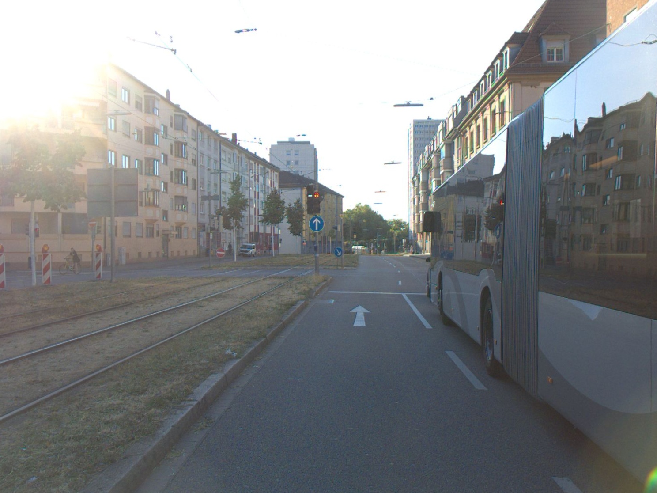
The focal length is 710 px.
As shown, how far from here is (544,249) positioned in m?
6.25

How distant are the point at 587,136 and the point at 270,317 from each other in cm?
837

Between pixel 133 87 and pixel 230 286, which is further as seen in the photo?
pixel 133 87

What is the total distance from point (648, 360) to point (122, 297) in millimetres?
18938

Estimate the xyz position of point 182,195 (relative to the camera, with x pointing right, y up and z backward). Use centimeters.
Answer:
(-1582, 529, -7683)

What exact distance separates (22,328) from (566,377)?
35.2 feet

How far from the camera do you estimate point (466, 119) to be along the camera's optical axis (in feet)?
196

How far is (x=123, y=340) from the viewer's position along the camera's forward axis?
11.3 meters

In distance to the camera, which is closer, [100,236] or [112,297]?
[112,297]

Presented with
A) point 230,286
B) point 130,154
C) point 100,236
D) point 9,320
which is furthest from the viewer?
point 130,154

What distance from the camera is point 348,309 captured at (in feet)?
56.6

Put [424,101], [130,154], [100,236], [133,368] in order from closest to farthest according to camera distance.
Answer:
[133,368], [424,101], [100,236], [130,154]

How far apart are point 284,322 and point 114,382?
5791mm

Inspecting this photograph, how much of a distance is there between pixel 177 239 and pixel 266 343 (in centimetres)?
6844

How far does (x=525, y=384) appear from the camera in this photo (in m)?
6.88

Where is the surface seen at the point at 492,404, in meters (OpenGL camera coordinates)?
(1.64, -1.50, -7.16)

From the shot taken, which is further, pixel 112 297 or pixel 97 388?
pixel 112 297

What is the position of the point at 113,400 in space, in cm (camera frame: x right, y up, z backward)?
(-200, -136, -663)

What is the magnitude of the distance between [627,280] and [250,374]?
5051mm

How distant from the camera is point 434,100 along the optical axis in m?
37.8

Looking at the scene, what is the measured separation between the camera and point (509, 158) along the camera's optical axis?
25.2 ft

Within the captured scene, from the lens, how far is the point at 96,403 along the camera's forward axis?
6.55 m

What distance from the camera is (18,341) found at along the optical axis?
11.1 meters
